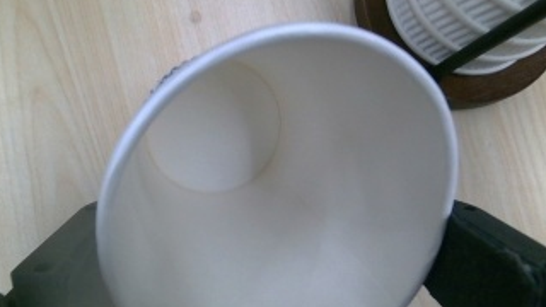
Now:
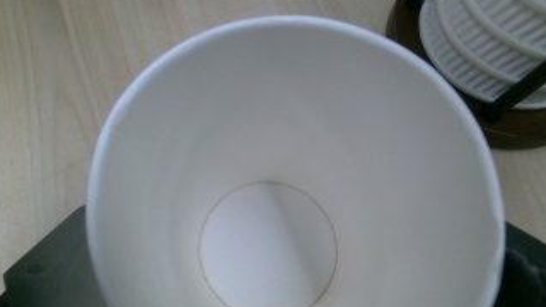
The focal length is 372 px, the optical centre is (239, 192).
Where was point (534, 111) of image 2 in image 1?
[469, 77]
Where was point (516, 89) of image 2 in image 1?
[456, 56]
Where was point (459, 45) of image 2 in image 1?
[415, 7]
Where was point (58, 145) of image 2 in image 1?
[22, 68]
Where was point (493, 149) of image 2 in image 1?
hidden
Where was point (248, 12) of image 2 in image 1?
out of view
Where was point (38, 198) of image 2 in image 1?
[4, 121]
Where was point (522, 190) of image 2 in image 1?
hidden
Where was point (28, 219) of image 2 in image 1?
out of view
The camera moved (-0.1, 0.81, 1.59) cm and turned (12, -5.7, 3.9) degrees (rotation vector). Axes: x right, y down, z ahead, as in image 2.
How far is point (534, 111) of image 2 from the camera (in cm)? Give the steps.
In image 1: (469, 77)
Lens distortion: small
Corrected for the turn = (469, 77) rotated by (-12, 5.7, -3.9) degrees = (505, 137)
Disparity in x = 505 - 534 = -29 px
Pixels from centre = 505 - 239 = 266 px
Depth = (focal length * move right - pixels from centre * move ahead) / disparity = (372 * (-0.1) - 266 * 1.59) / (-29) = (-37.2 - 422.94) / (-29) = -460.14 / (-29) = 15.9 cm
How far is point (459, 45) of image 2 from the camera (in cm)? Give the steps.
In image 1: (415, 7)
Lens distortion: small
Corrected for the turn = (415, 7) rotated by (-12, 5.7, -3.9) degrees = (436, 78)
Disparity in y = 78 - 45 = 33 px
Pixels from centre = 78 - 192 = -114 px
Depth = (focal length * move down - pixels from centre * move ahead) / disparity = (372 * 0.81 - (-114) * 1.59) / 33 = (301.32 - (-181.26)) / 33 = 482.58 / 33 = 14.6 cm
